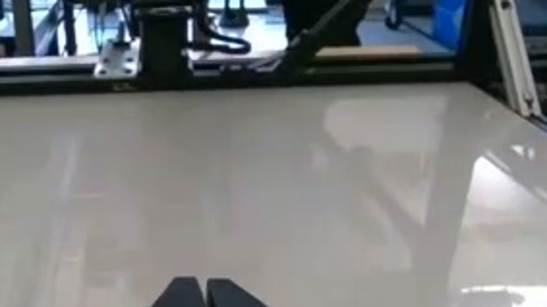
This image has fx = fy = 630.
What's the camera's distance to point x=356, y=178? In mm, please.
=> 557 millimetres
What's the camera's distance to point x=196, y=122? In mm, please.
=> 666 millimetres
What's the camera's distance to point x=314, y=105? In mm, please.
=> 735 millimetres
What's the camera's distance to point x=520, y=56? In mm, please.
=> 770 millimetres
